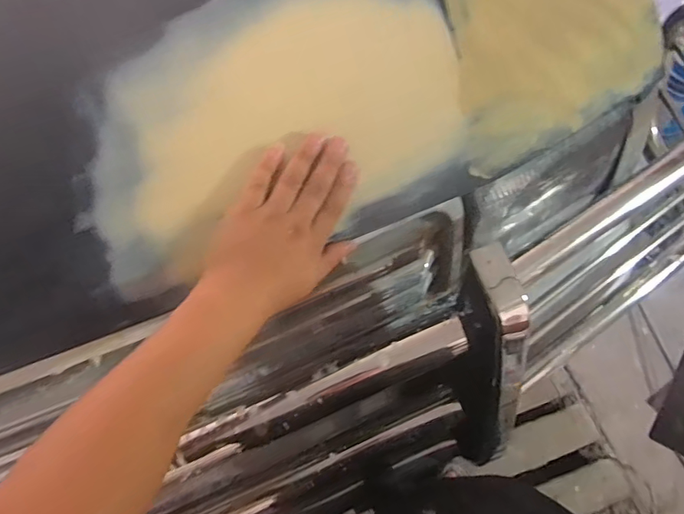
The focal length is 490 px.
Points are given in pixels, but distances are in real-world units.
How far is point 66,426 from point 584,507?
4.885 ft

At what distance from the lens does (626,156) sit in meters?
0.67

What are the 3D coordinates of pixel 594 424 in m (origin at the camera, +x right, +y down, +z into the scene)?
(0.769, 0.511, 1.433)

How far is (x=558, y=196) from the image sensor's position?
25.23 inches

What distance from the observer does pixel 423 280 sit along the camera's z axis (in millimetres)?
630

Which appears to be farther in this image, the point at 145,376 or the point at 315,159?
the point at 315,159

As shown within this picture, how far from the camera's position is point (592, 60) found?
0.49 m

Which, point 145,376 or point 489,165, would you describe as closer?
point 145,376

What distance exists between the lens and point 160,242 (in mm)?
408

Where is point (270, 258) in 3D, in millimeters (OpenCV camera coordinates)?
(-57, 2, 395)

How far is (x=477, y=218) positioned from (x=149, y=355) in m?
0.38

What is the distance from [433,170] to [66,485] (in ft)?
1.21

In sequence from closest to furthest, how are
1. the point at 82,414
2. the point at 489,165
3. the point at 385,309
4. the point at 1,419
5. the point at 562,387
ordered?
the point at 82,414
the point at 489,165
the point at 1,419
the point at 385,309
the point at 562,387

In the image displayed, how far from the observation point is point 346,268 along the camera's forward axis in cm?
55.4

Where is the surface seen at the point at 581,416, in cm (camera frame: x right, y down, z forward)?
(73.7, 49.1, 144.6)

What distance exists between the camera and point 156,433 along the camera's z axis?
1.147ft

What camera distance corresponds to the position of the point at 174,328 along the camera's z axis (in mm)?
367

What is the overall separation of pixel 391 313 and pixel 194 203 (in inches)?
13.19

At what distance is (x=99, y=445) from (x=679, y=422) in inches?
20.79

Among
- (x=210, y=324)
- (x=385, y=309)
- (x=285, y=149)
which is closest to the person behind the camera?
(x=210, y=324)

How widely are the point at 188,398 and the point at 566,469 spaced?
1.40 m

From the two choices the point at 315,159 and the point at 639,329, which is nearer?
the point at 315,159

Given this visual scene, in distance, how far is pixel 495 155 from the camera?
0.46 metres
